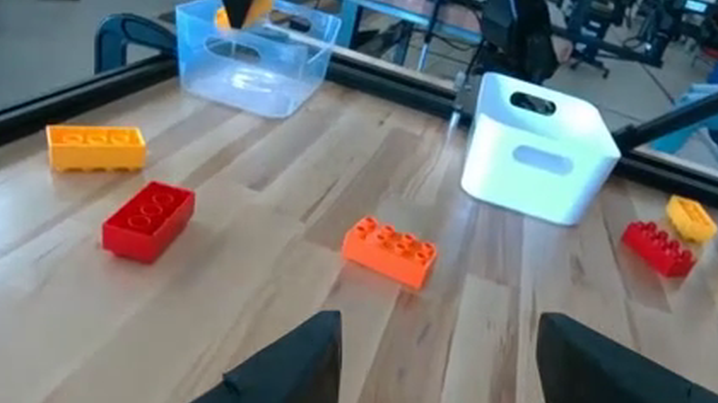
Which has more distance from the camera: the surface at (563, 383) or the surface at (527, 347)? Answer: The surface at (527, 347)
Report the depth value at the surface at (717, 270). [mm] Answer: 529 millimetres
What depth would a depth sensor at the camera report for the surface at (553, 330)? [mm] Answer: 96 millimetres
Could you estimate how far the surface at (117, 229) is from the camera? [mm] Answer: 345 millimetres
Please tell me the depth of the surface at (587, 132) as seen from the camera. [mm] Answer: 619 millimetres
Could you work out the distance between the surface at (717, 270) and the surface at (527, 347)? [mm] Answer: 301 millimetres
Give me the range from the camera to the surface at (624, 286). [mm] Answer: 461 millimetres
